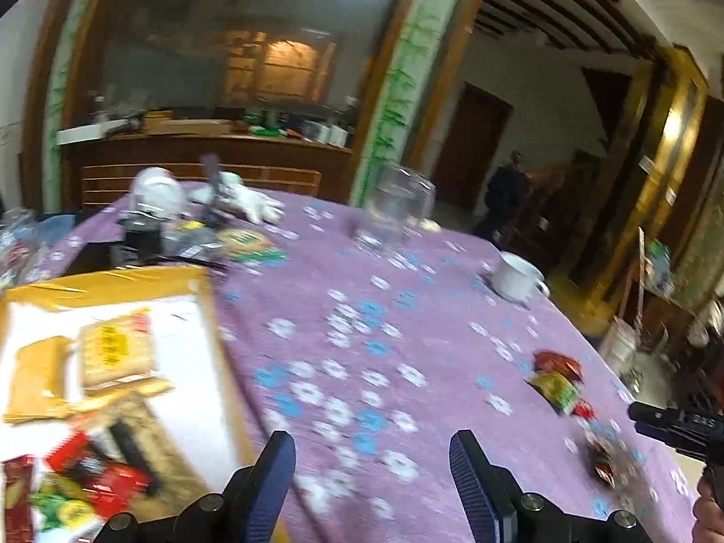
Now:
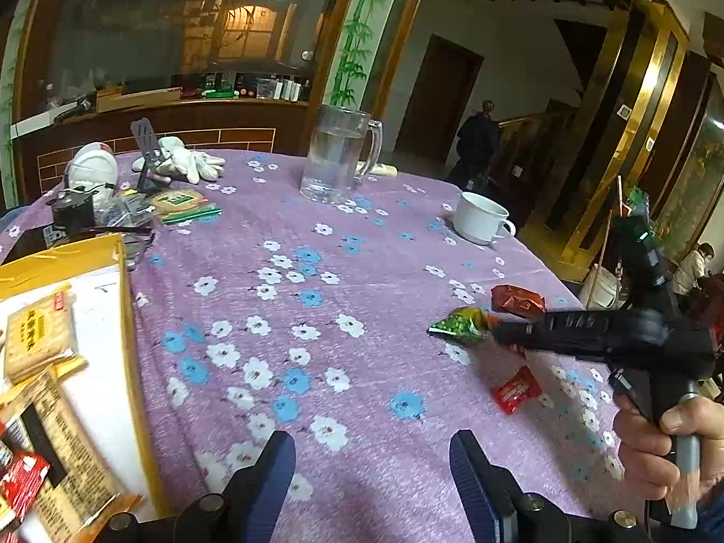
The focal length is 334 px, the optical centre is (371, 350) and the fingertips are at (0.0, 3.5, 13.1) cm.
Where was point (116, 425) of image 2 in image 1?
[208, 447]
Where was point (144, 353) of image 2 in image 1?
[232, 383]
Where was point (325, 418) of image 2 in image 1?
[397, 453]
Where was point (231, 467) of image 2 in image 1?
[331, 490]
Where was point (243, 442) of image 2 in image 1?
[337, 469]
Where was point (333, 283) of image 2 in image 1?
[394, 335]
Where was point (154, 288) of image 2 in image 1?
[236, 325]
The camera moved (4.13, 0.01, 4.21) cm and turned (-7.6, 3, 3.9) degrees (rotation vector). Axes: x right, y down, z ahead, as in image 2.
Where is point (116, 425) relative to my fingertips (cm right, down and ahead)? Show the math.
Same point in image 1: (208, 447)
Lens distortion: too large to triangulate
Depth ≈ 16.0 cm
Right of the camera ≈ -16.0 cm
Down from the camera ≈ 4.7 cm
From the fingertips = (right, down, depth) - fingertips = (-16.0, 4.7, 16.0) - (0.0, 3.5, 13.1) = (-16.0, 1.2, 2.9) cm
If I closed now, would that point be between the fingertips? no
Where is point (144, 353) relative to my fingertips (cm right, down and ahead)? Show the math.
Same point in image 1: (232, 383)
Lens distortion: too large to triangulate
Depth ≈ 19.6 cm
Right of the camera ≈ -16.1 cm
Down from the camera ≈ 0.2 cm
From the fingertips = (right, down, depth) - fingertips = (-16.1, 0.2, 19.6) - (0.0, 3.5, 13.1) = (-16.1, -3.3, 6.5) cm
If I closed now, would that point be between the fingertips? no
